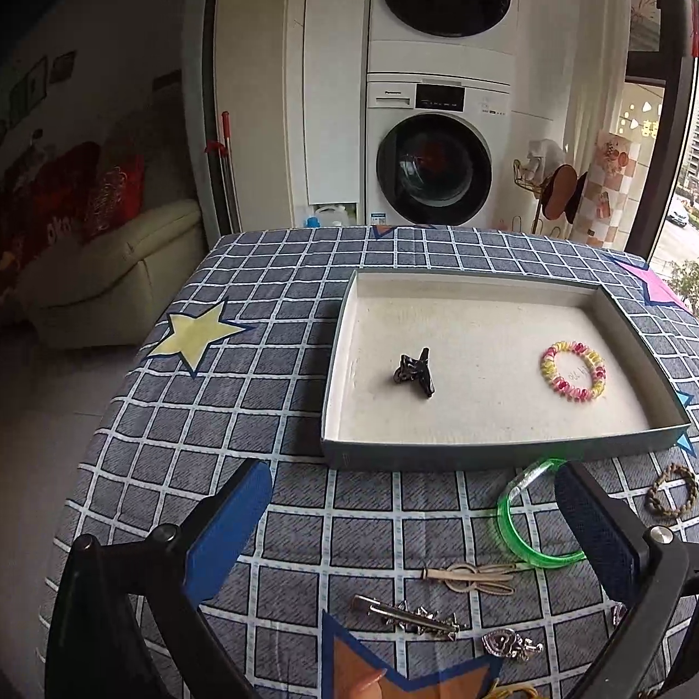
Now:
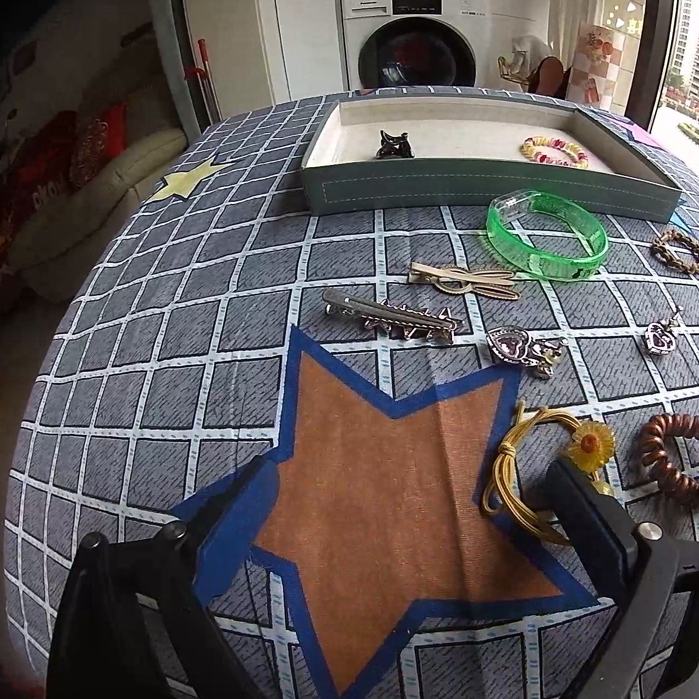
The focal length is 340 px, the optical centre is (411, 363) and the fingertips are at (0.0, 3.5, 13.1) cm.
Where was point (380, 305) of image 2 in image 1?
[399, 610]
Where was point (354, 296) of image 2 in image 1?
[376, 592]
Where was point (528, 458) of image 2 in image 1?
out of view
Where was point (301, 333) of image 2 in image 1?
[332, 619]
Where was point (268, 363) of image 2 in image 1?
[305, 638]
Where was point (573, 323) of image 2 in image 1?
[555, 610]
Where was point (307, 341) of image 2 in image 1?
[338, 628]
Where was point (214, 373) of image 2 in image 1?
[257, 635]
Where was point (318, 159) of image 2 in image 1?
[335, 392]
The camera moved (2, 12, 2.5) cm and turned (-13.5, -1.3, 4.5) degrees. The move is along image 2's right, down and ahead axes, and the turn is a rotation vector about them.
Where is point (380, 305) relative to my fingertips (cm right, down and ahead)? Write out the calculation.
Same point in image 1: (399, 610)
Lens distortion: too large to triangulate
Estimated depth ≈ 15.0 cm
Right of the camera = (x - centre x) * depth / focal length = (380 - 411) * 15.0 / 340 = -1.4 cm
Down from the camera = (y - centre y) * depth / focal length = (305 - 363) * 15.0 / 340 = -2.6 cm
From the fingertips = (right, down, depth) - fingertips = (-1.4, -2.6, 15.0) - (0.0, 3.5, 13.1) = (-1.4, -6.1, 1.9) cm
Would the fingertips close on that exact spot? no
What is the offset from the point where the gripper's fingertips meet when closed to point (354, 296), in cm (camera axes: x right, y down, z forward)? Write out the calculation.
Same point in image 1: (376, 592)
Lens distortion: too large to triangulate
Estimated depth ≈ 15.2 cm
Right of the camera = (x - centre x) * depth / focal length = (354 - 411) * 15.2 / 340 = -2.5 cm
Down from the camera = (y - centre y) * depth / focal length = (296 - 363) * 15.2 / 340 = -3.0 cm
From the fingertips = (right, down, depth) - fingertips = (-2.5, -3.0, 15.2) - (0.0, 3.5, 13.1) = (-2.5, -6.5, 2.1) cm
Would the fingertips close on that exact spot? no
